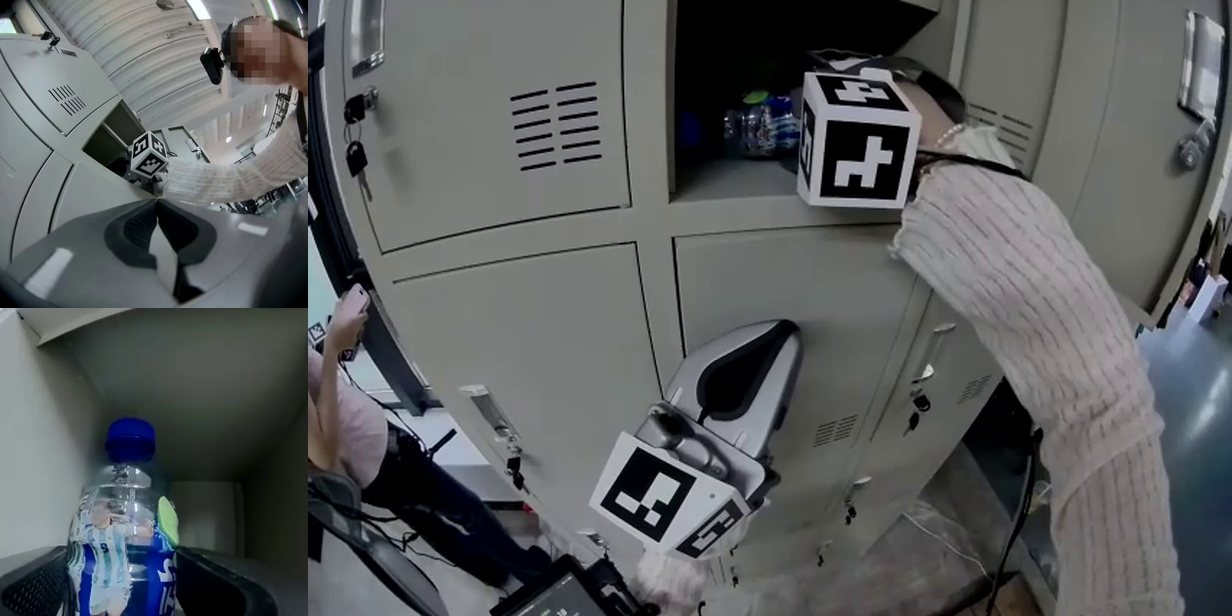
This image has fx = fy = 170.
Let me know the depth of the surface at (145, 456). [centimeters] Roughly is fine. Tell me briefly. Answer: 11 cm or so.
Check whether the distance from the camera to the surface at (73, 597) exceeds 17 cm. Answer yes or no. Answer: No
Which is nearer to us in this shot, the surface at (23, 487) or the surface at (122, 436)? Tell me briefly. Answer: The surface at (23, 487) is closer to the camera.
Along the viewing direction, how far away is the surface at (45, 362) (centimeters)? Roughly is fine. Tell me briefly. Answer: 8 cm, roughly.
